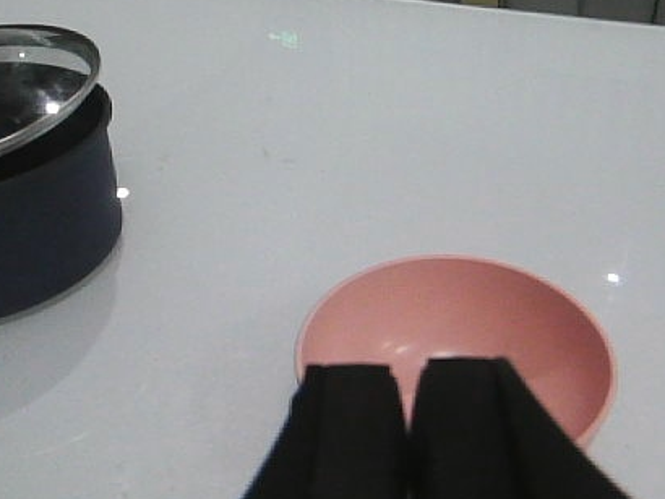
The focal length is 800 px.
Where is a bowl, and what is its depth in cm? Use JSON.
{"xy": [406, 311], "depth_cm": 39.5}
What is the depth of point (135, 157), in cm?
58.6
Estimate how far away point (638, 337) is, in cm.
43.3
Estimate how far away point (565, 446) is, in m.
0.090
